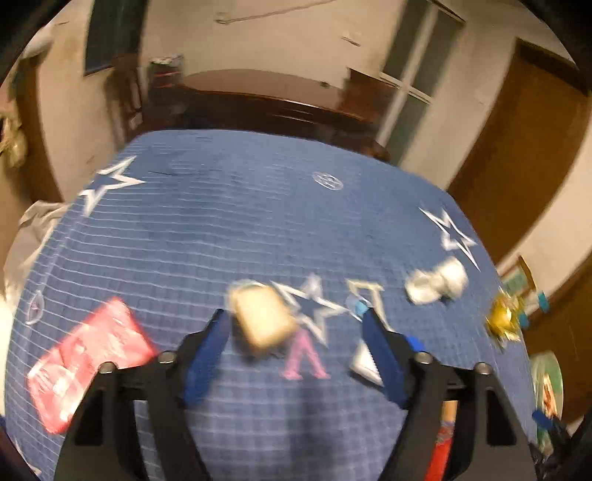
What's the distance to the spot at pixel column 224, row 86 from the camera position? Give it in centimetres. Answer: 73.0 cm.
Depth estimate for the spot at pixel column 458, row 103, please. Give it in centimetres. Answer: 137.5 cm.
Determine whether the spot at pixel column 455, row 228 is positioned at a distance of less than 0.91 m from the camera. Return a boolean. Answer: True
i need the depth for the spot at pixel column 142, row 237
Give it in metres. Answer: 0.211 m.
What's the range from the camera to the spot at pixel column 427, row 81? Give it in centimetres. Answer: 142.3 cm.
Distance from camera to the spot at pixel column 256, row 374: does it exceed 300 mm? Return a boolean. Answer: False
